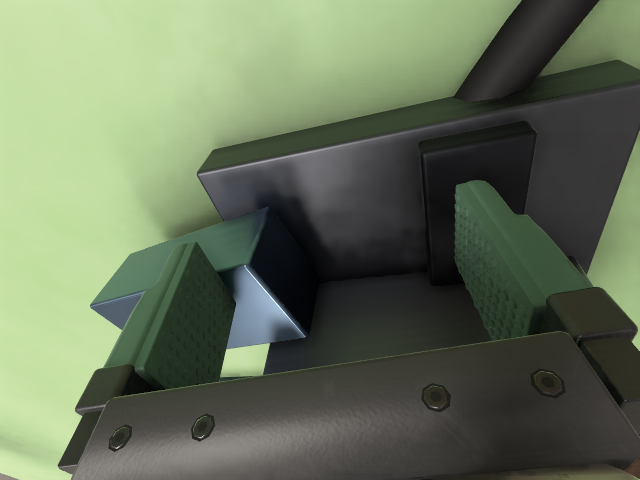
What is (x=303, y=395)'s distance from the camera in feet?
0.207

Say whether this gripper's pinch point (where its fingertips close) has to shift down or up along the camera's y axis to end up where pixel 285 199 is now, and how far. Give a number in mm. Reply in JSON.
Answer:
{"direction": "up", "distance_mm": 24}

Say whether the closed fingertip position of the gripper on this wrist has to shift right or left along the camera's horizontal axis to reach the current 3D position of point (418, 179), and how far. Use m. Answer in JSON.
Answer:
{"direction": "right", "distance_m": 0.039}

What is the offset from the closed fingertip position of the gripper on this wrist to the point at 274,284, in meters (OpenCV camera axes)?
(-0.024, 0.015, 0.015)

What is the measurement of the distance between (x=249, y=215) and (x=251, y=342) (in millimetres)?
66

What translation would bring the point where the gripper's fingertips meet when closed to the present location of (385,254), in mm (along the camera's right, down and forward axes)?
(31, 3, 46)

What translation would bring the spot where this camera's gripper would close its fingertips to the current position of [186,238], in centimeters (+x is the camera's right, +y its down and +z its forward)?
(-7.5, -0.5, 4.6)

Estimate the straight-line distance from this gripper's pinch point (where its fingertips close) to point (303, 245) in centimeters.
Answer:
4.9

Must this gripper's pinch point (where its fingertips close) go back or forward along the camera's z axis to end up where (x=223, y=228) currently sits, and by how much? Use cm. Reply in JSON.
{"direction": "forward", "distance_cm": 3.4}

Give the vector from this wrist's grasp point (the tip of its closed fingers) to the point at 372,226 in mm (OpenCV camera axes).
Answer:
(22, -11, 35)

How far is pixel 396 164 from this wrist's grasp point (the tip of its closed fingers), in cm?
4.8

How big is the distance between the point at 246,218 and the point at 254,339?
6.2cm

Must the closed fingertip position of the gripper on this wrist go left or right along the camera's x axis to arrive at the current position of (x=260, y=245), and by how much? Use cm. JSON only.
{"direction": "left", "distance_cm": 3.0}

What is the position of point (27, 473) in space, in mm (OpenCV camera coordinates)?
(-707, 565, 807)

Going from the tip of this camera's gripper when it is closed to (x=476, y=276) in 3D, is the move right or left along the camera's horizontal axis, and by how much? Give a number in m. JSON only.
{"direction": "right", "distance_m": 0.047}

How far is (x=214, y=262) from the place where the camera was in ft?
0.473

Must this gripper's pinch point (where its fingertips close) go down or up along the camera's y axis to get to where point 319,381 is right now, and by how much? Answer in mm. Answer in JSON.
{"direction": "down", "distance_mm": 23}

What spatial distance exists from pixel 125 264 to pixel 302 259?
0.103 metres

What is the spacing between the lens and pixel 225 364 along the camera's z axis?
1.091 ft

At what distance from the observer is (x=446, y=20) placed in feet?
0.418
